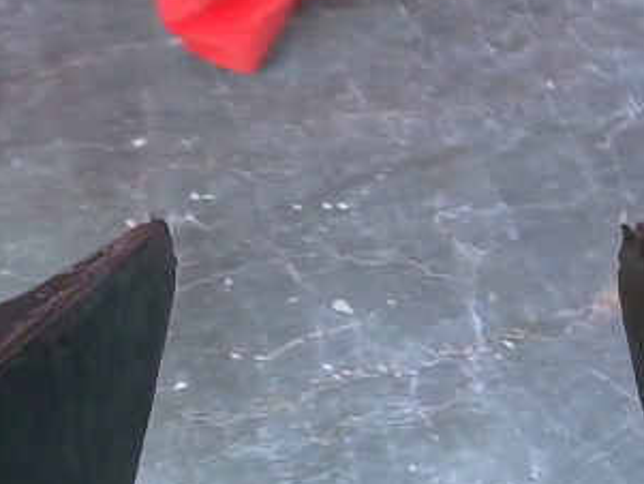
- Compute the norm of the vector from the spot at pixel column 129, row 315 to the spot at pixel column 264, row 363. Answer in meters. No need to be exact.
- 0.25 meters.
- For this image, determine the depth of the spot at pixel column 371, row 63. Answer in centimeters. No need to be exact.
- 40 centimeters.
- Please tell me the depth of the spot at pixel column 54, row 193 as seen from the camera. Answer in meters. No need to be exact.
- 0.40 meters.
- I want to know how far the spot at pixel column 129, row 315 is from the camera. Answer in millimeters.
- 131 millimeters.
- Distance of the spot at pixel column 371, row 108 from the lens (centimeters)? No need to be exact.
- 39 centimeters.
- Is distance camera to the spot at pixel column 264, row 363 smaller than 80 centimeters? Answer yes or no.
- Yes.
